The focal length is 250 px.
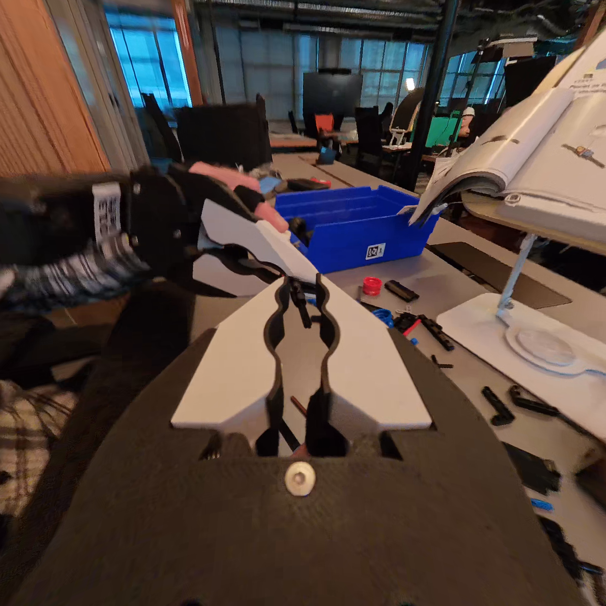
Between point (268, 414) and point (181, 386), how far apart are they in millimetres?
26

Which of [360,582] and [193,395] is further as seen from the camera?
[193,395]

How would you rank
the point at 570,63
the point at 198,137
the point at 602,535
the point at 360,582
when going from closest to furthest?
the point at 360,582 → the point at 602,535 → the point at 570,63 → the point at 198,137

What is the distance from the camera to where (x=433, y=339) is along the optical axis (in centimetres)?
35.4

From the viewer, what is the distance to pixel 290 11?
4991mm

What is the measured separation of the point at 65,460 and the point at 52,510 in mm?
37

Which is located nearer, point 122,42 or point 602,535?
point 602,535

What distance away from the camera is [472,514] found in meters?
0.045

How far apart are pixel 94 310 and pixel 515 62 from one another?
236.6 centimetres

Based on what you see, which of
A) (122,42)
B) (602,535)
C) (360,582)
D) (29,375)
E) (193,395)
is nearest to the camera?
(360,582)

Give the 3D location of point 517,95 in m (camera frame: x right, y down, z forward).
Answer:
(1.294, -1.248, 1.531)

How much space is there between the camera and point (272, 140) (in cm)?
175.6

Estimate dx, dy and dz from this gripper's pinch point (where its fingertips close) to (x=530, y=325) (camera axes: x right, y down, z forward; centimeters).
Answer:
(33.0, 4.7, 21.7)

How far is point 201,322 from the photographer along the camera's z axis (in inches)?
14.77

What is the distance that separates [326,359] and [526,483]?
26.2cm

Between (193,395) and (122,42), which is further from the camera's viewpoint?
(122,42)

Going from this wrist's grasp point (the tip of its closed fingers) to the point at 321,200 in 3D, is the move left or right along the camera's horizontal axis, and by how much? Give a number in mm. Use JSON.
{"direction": "right", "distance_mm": 43}

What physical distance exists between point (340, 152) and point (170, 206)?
16.840 ft

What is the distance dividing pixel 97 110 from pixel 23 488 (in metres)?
5.216

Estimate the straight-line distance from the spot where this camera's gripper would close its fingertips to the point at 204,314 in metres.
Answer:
0.284

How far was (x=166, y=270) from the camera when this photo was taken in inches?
8.04

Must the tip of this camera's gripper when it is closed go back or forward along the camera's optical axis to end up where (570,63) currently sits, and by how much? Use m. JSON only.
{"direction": "forward", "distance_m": 0.148}

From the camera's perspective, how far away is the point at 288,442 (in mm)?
238

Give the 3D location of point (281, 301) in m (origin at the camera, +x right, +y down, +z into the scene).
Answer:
(-0.010, -0.001, 0.112)

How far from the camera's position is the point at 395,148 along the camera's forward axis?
258.0 cm

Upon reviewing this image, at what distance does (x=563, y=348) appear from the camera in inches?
12.85

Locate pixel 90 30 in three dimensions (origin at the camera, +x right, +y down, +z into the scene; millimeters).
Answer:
(-2913, -3737, 3490)
